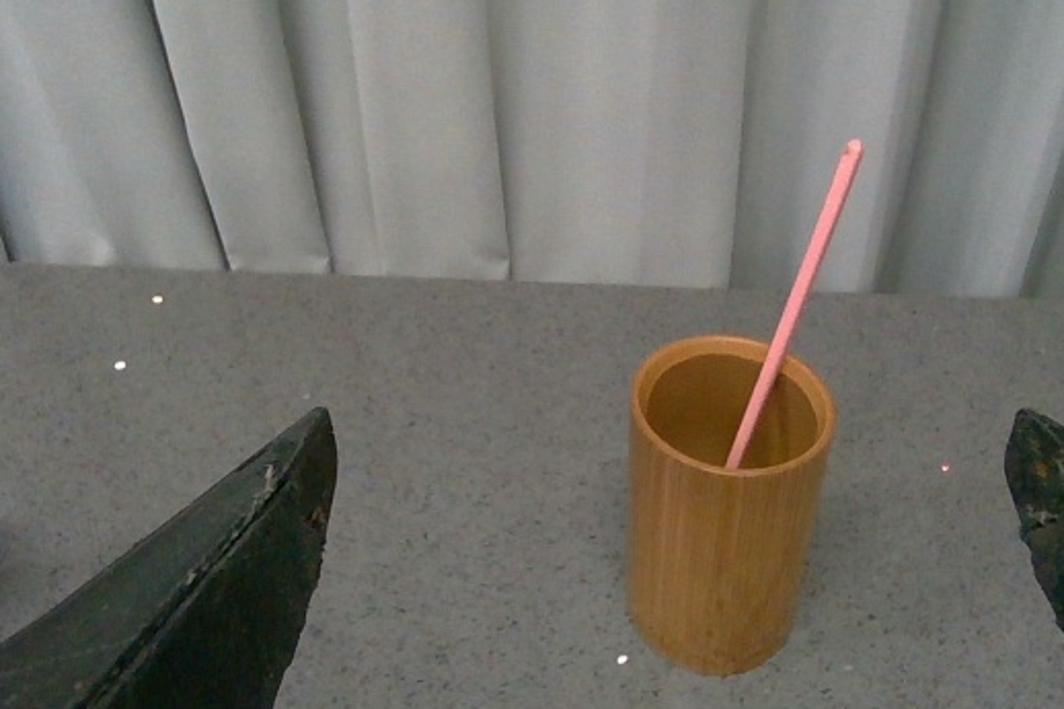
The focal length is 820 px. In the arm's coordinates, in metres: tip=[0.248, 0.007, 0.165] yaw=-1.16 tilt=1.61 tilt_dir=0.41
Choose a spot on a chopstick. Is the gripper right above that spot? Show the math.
Chopstick: at (793, 299)
Spot straight below the gripper: below the picture
Error right in the picture ~ 0.075 m
Error up in the picture ~ 0.216 m
Picture right, in the arm's axes = (cos(yaw), sin(yaw)) = (cos(-1.16), sin(-1.16)) = (0.399, -0.917)
Picture up, in the arm's axes = (-sin(yaw), cos(yaw)) = (0.917, 0.399)
Move = error right * picture right + error up * picture up = 0.075 * (0.399, -0.917) + 0.216 * (0.917, 0.399) = (0.228, 0.017) m
New position = tip + move = (0.248, 0.007) + (0.228, 0.017) = (0.476, 0.024) m
Distance to move = sqrt(0.228**2 + 0.017**2) = 0.229 m
Lined up (within 0.02 m)? 0.229 >= 0.02, so no
